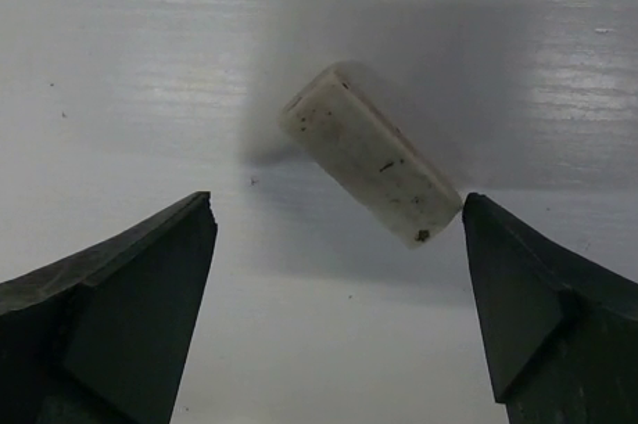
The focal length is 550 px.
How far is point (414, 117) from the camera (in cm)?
14.7
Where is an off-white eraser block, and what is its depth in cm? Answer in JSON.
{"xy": [364, 151], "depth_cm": 14.4}
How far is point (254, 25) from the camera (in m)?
0.140
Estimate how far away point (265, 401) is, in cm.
21.6
